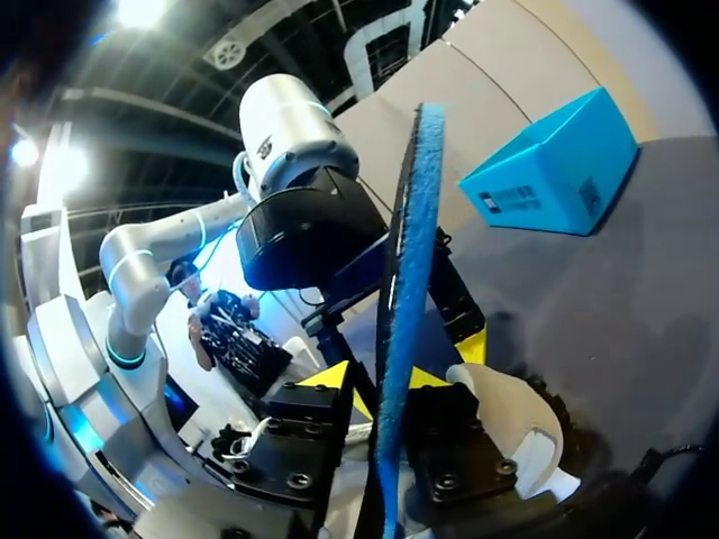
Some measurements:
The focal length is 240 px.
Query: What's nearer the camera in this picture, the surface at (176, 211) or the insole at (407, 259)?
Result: The insole at (407, 259) is closest.
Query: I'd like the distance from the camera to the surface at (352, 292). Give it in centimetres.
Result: Depth: 16.8 centimetres.
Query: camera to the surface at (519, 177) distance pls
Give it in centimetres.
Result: Approximately 29.5 centimetres.
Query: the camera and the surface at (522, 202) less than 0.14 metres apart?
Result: No.
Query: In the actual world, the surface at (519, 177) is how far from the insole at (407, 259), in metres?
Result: About 0.351 metres apart.
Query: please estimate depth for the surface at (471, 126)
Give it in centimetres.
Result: Looks like 147.8 centimetres.
